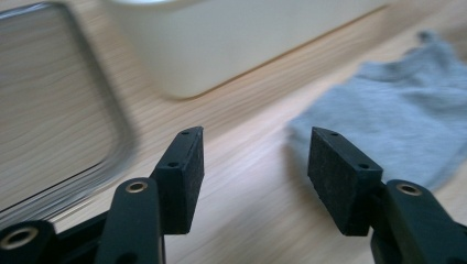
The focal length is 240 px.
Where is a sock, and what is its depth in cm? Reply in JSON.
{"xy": [397, 120], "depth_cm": 16.1}
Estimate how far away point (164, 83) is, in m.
0.18
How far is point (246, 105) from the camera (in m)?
0.18
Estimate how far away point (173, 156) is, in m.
0.08
